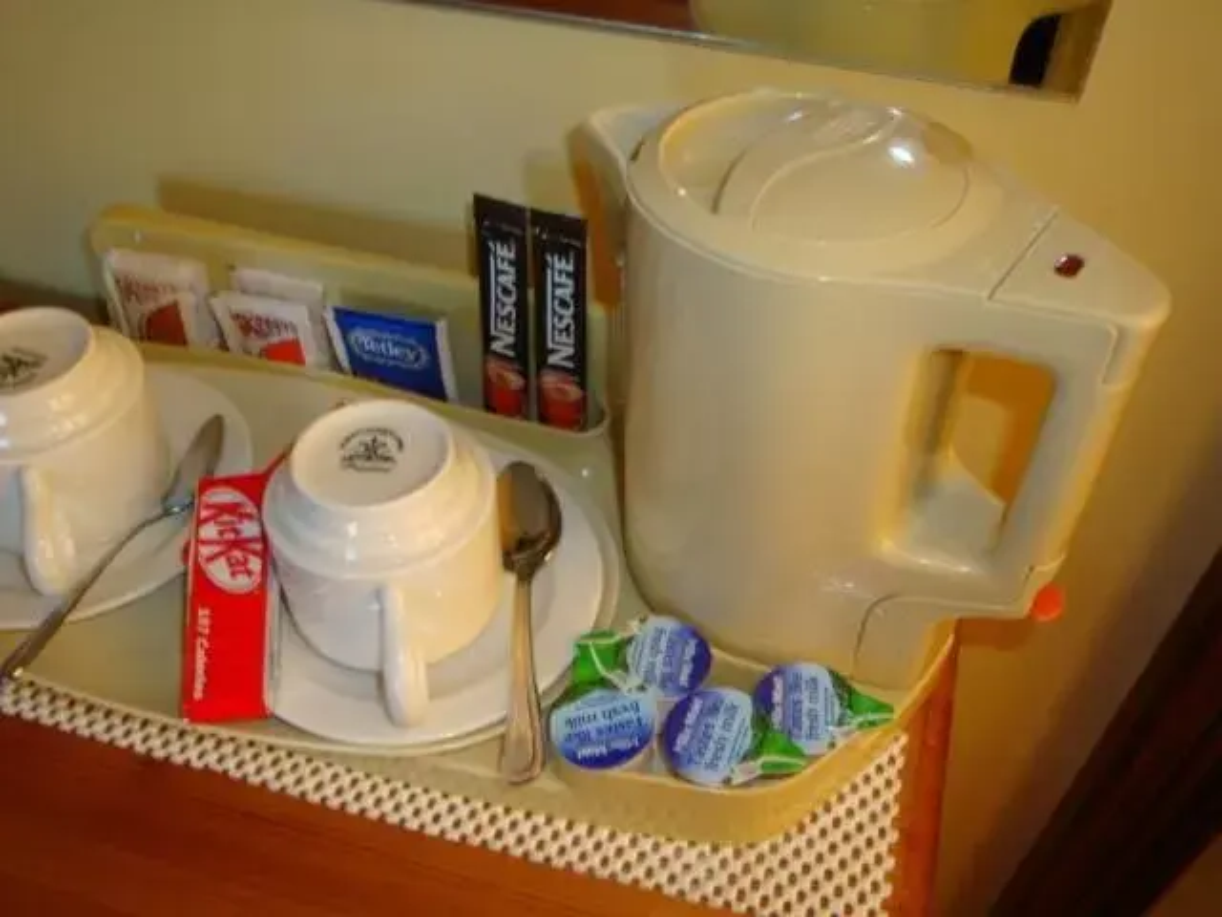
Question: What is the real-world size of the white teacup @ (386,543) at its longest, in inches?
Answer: 4.4

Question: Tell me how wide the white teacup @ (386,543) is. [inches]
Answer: 3.0

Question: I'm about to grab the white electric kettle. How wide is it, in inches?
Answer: 7.8

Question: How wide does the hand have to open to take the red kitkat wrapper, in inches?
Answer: 1.3

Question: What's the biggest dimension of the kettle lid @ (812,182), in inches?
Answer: 4.7

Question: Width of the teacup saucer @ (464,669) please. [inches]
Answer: 4.9

